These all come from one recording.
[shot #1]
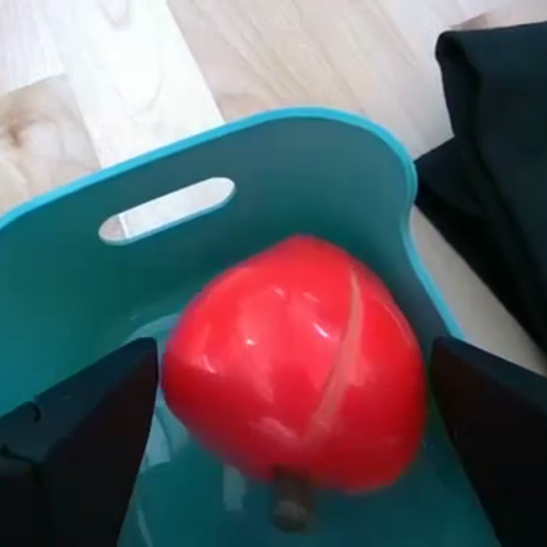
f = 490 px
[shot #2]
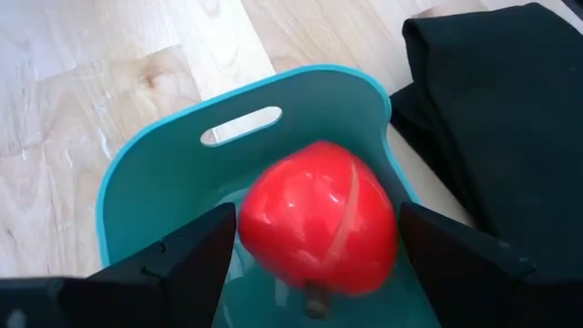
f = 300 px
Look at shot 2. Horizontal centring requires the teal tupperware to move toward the right.
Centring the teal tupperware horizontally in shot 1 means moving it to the right.
